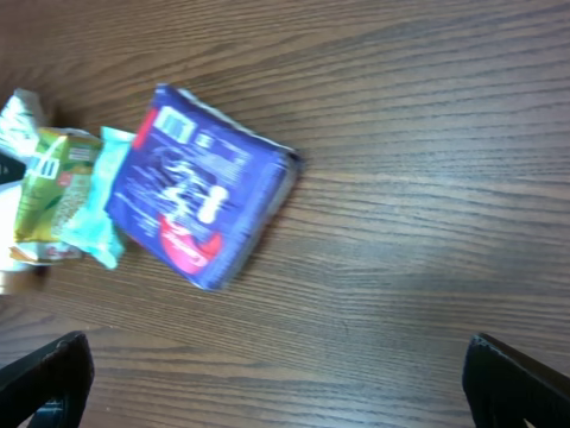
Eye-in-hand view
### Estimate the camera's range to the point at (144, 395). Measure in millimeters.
Its depth is about 372 millimeters.

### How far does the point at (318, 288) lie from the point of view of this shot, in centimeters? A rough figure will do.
Close to 32 centimeters.

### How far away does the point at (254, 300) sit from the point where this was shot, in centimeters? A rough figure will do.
That's 34 centimeters.

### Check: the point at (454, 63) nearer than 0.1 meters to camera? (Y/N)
N

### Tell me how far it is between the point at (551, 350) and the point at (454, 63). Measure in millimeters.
My estimate is 211 millimeters.

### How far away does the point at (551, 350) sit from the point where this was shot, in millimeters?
It's about 259 millimeters away.

